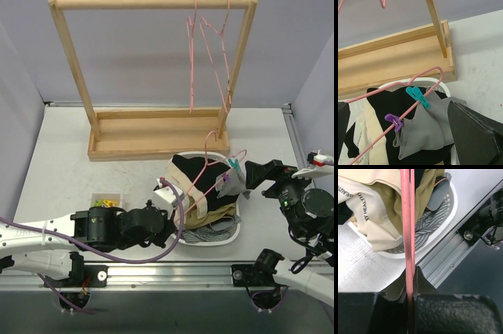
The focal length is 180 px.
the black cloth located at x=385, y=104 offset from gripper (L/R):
left by 0.028 m
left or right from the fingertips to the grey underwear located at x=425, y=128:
right
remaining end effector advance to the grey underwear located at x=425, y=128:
0.072 m
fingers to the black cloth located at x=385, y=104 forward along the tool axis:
0.163 m
